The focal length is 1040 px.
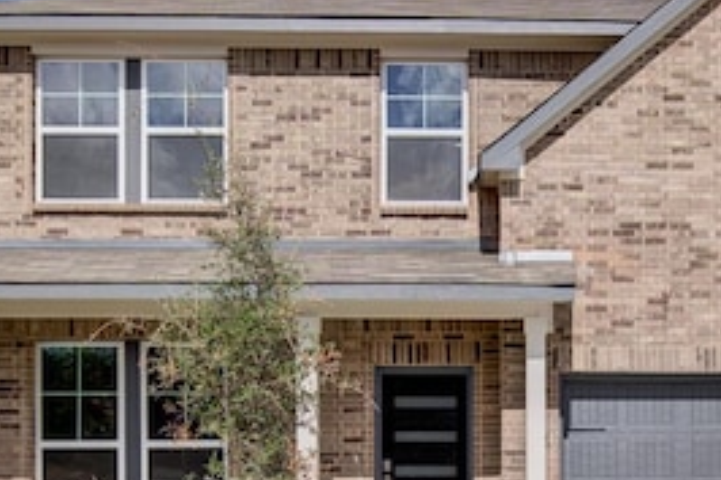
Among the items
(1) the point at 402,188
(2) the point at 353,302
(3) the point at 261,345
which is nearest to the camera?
(3) the point at 261,345

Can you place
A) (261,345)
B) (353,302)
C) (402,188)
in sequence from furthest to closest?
(402,188) > (353,302) > (261,345)

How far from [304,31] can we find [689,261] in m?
4.85

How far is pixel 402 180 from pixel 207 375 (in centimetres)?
643

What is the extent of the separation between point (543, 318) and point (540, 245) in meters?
0.82

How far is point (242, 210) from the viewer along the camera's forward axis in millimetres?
6107

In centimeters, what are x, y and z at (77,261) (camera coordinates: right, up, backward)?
(-292, -25, -1128)

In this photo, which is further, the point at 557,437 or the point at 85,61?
the point at 85,61

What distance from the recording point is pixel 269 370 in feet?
19.3

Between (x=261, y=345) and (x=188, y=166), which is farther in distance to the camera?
(x=188, y=166)

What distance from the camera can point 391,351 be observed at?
11068mm

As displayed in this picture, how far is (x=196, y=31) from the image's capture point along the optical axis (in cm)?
1181

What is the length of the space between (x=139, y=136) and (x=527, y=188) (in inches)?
177

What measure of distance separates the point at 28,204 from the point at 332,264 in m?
3.72

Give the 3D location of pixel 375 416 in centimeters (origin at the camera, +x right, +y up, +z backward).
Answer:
(17, -190, -1113)

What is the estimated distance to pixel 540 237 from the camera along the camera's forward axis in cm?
1057

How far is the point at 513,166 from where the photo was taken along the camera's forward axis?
10521 mm

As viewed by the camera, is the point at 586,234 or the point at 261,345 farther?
the point at 586,234

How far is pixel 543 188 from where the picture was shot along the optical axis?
10.6 m

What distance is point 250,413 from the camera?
5.84 metres

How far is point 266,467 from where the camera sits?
5922 mm

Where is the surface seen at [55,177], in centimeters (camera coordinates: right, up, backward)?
(-338, 67, -1229)

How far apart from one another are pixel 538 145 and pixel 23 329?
5816 mm
